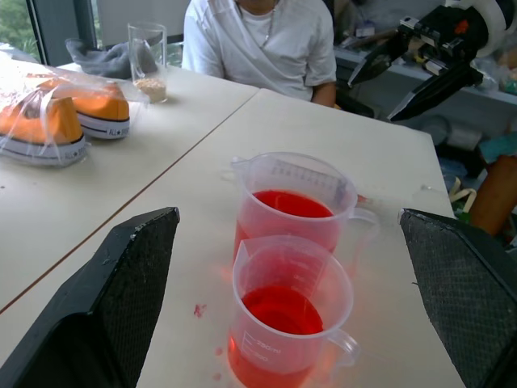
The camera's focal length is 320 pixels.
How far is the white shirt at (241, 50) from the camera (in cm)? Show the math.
True span ≈ 43.0 cm
Edges: (184, 50), (332, 50)
Apparent span = 332 - 184 = 148 px
Distance from the camera = focal length * true span / apparent span = 320 * 43.0 / 148 = 93.0 cm
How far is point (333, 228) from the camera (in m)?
0.24
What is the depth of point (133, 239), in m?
0.07
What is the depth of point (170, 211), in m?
0.09
